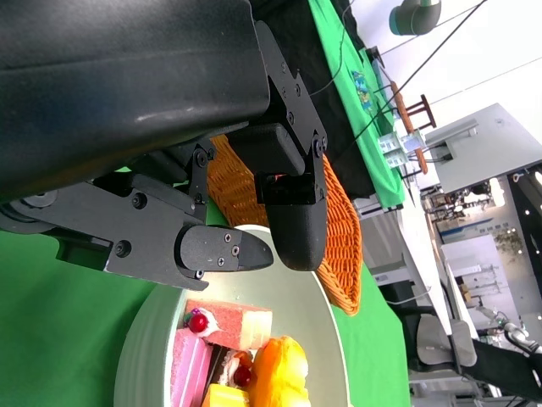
The depth of pixel 90,389 is 0.7 ft.
The camera is separated from pixel 341,108 by 3.0 ft.
From pixel 146,376 to pixel 341,108 it is 2.8 ft.
